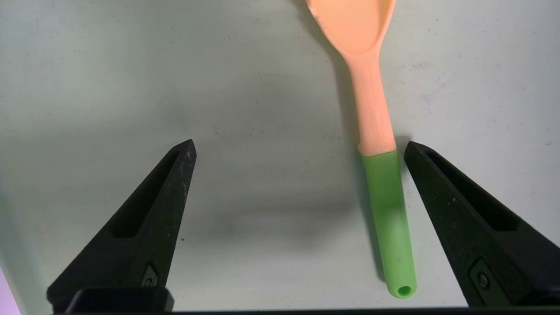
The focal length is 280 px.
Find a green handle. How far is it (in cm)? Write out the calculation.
Location: (382, 167)
Opposite edges: (375, 228), (407, 222)
Apparent size = √((407 - 375)² + (228 - 222)²) = 33 px
True size ≈ 1.4 cm
Depth = focal length × true size / apparent size = 280 × 1.4 / 33 = 11.9 cm
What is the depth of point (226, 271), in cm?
14.9
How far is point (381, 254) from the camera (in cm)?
13.3
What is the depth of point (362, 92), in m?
0.113
